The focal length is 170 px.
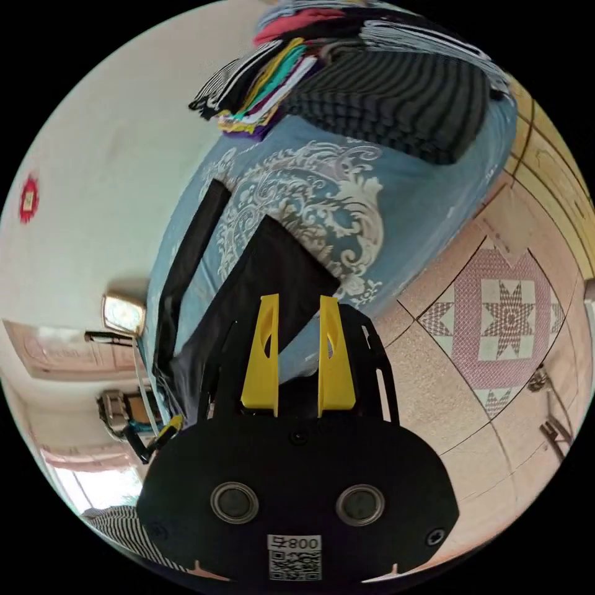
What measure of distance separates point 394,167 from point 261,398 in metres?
0.267

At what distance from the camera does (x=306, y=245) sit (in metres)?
0.232

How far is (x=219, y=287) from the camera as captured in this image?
0.356 meters

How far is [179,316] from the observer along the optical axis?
0.503 meters

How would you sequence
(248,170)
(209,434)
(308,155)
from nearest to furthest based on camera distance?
1. (209,434)
2. (308,155)
3. (248,170)

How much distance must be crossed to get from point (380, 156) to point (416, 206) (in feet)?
0.289

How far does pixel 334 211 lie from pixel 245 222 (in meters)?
0.197

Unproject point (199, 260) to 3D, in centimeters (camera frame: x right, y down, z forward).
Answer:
(-27.4, -12.0, 42.9)

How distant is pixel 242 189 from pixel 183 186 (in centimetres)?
58.2

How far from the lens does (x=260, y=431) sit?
0.149ft

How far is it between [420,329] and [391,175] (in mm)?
539

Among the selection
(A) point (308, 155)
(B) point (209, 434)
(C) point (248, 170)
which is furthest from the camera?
(C) point (248, 170)

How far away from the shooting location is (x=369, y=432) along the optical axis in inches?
1.76

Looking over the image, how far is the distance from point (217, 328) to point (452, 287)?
0.722m

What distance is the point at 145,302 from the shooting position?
2.921 feet

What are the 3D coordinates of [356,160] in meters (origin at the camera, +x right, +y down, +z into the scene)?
(0.083, -0.204, 0.190)

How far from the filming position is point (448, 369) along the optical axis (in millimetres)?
447

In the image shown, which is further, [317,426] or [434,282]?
[434,282]

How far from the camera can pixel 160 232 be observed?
2.309 feet

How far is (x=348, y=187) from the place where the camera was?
197 millimetres

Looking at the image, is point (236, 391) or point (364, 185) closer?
point (236, 391)

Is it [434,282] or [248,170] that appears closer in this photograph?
[248,170]

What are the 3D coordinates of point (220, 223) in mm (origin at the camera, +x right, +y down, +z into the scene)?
(-193, -197, 378)
